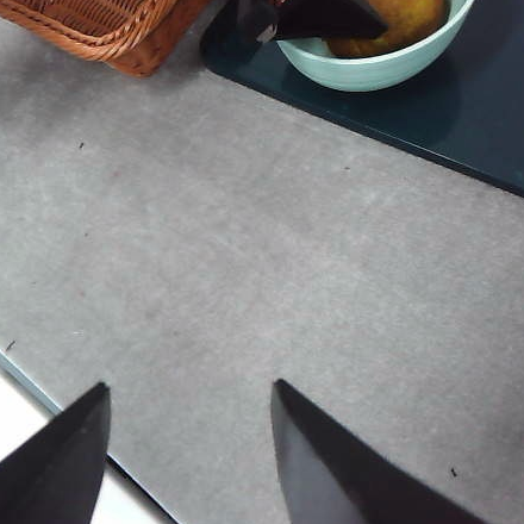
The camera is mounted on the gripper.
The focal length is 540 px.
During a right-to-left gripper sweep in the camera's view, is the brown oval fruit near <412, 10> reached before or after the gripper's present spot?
Before.

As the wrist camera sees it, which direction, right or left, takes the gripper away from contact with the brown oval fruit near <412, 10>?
Left.

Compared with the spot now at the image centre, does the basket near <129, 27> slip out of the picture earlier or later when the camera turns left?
Later.

